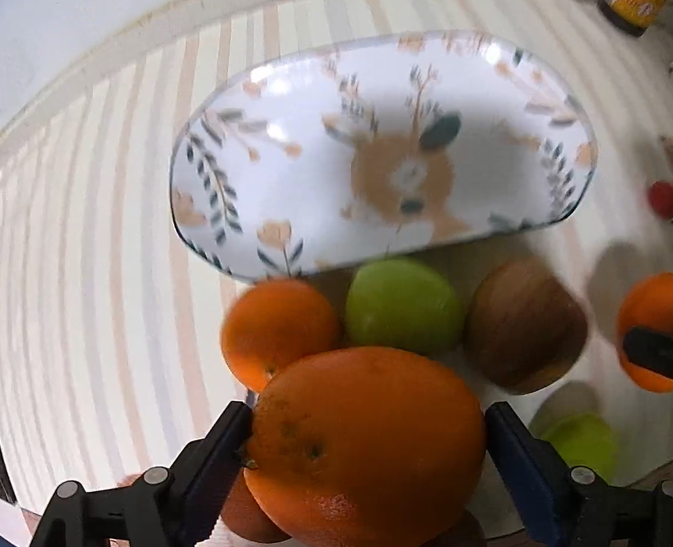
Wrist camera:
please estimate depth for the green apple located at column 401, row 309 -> roughly 0.157 m
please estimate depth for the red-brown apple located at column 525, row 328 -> roughly 0.142 m
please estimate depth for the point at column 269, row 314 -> roughly 0.160 m
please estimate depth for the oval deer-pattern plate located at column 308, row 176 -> roughly 0.217 m
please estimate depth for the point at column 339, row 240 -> roughly 0.202 m
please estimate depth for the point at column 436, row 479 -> roughly 0.082 m
